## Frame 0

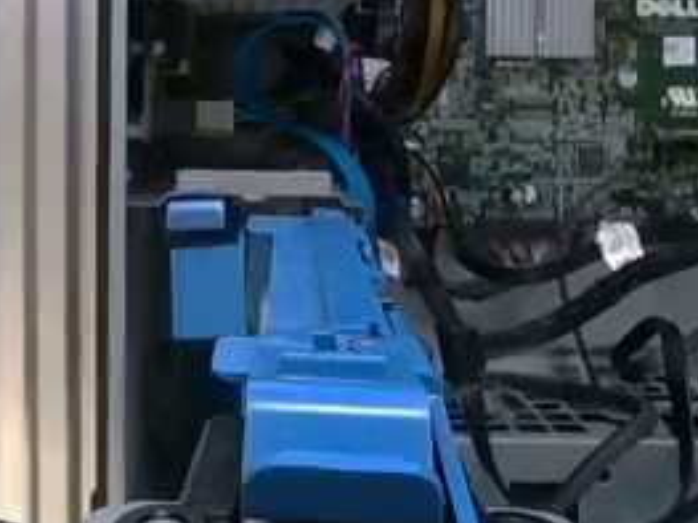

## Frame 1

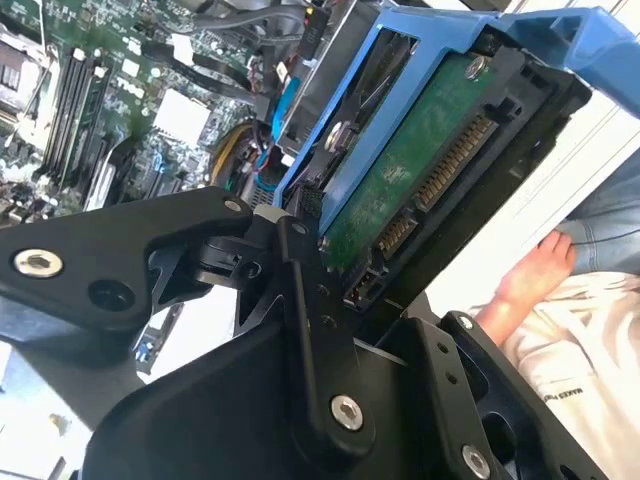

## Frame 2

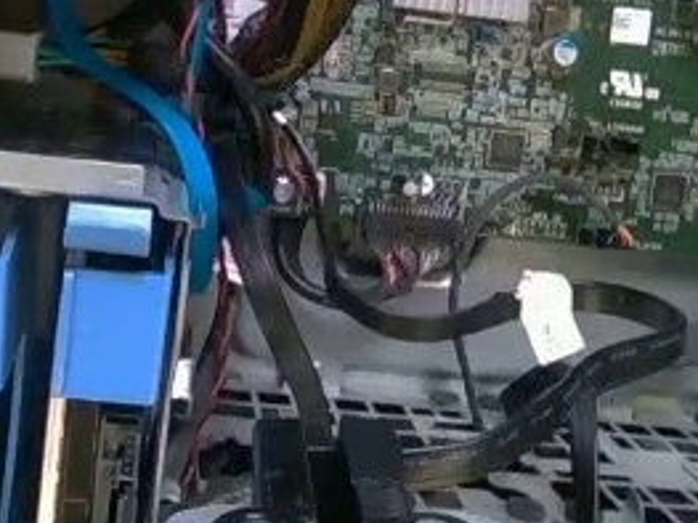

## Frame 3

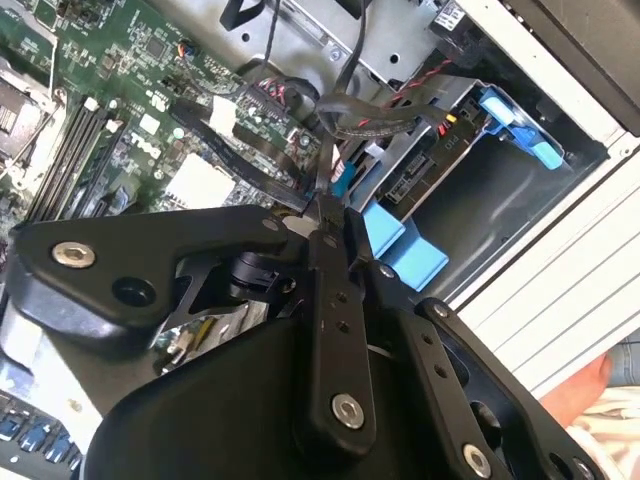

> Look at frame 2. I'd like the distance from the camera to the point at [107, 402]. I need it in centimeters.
That's 21.2 cm.
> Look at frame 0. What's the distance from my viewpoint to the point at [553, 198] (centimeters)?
I'd say 44.2 cm.
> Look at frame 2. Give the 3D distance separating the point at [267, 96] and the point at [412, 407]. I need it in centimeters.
My estimate is 13.8 cm.
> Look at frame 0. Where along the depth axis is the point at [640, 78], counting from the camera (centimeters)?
Somewhere near 43.8 cm.
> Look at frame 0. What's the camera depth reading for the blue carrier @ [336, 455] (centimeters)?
Estimated at 11.1 cm.
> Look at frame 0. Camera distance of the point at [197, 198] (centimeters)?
Roughly 29.6 cm from the viewpoint.
